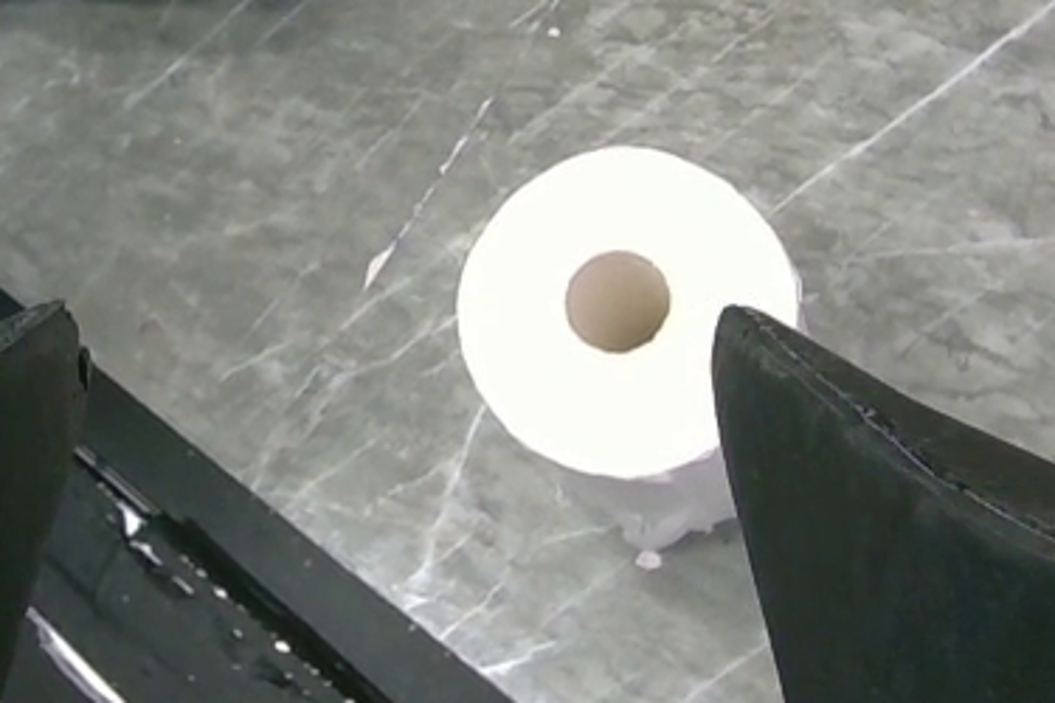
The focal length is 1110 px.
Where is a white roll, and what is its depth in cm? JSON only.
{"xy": [609, 265], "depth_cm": 36.6}
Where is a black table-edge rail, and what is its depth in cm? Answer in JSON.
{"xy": [170, 569], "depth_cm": 49.0}
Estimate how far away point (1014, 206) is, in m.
0.421
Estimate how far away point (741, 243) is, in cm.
35.0
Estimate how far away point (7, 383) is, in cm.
12.4
